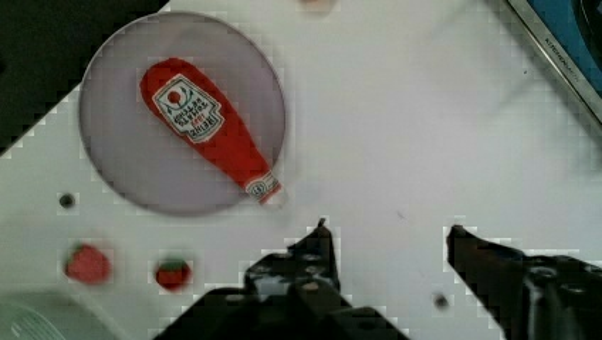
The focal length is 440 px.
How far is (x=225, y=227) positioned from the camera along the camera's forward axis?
53.7 centimetres

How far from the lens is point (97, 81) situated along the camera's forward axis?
1.662ft

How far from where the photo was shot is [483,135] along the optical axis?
1.746 ft

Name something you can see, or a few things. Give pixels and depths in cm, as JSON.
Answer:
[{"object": "white table", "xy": [426, 128], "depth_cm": 53.3}, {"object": "pale lilac plate", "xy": [128, 163], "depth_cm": 52.8}, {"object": "ketchup", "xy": [213, 139], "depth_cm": 49.0}]

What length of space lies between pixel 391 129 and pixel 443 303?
0.726 feet

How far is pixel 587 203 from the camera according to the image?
0.531 metres

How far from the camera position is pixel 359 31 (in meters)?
0.522

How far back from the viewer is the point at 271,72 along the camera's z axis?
1.707 feet

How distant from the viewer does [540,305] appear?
4.64 inches

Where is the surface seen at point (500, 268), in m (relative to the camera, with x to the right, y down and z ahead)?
(0.061, 0.033, 0.139)

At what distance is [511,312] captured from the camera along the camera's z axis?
0.133m

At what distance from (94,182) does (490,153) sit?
1.582ft

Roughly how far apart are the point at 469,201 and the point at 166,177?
36.8cm

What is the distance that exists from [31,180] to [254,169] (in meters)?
0.277

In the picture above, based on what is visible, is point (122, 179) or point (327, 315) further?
point (122, 179)

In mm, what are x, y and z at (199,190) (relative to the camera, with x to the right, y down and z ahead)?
(-131, 31, 530)

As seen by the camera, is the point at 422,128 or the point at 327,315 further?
the point at 422,128
